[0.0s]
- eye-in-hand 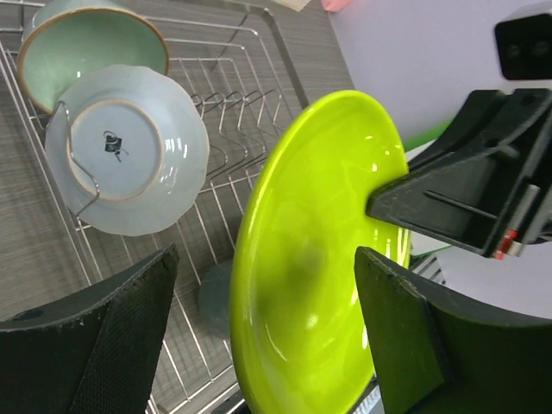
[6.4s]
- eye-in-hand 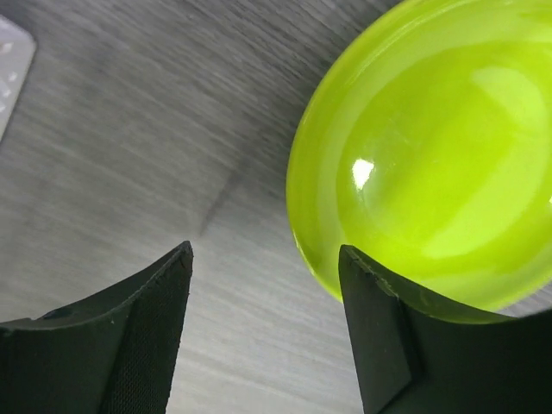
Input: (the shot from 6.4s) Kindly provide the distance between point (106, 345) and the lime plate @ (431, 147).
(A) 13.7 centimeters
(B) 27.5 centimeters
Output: A
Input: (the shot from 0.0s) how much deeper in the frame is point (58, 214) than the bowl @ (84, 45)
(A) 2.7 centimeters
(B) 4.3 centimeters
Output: B
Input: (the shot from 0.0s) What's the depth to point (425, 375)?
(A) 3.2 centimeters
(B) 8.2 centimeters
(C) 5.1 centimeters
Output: B
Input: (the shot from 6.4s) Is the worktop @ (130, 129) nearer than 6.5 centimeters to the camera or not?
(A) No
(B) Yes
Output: A
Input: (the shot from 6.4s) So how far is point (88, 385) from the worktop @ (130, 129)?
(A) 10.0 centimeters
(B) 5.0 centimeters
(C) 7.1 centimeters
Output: A
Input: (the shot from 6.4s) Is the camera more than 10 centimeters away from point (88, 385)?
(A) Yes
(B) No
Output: B
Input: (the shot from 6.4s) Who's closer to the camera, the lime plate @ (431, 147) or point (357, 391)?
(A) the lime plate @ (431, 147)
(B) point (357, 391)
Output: A
